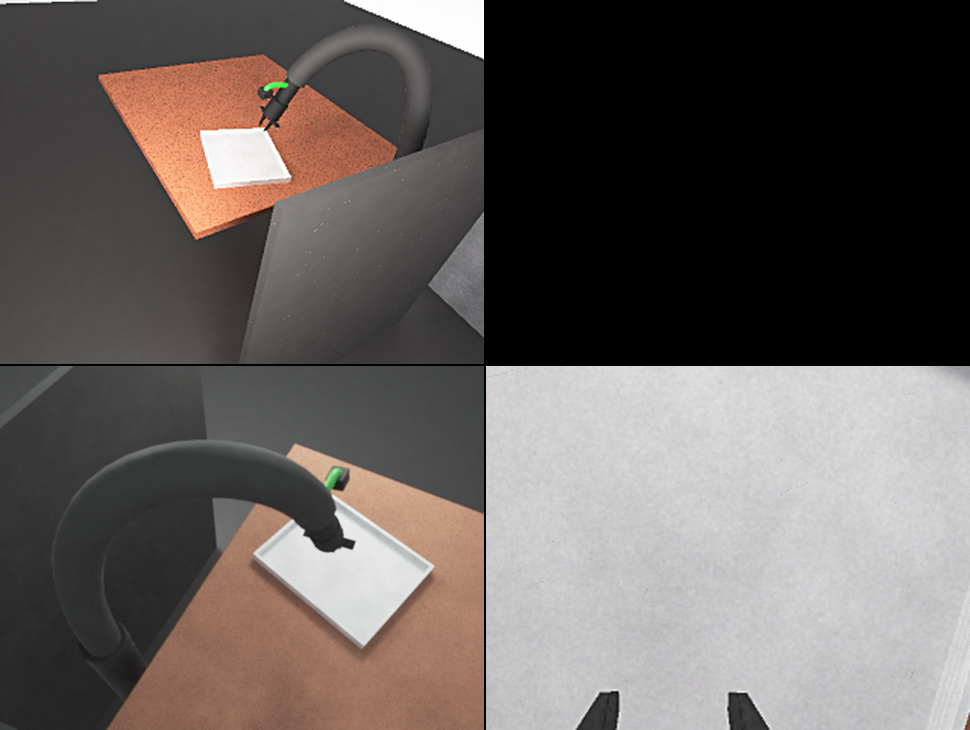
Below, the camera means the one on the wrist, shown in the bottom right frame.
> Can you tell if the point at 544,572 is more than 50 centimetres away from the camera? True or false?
False
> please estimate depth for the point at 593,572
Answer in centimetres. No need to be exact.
24 centimetres
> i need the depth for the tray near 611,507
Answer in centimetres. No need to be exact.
24 centimetres
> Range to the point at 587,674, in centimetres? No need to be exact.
23 centimetres
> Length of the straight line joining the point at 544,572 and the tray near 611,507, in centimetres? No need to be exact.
4 centimetres
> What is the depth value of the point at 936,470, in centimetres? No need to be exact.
28 centimetres
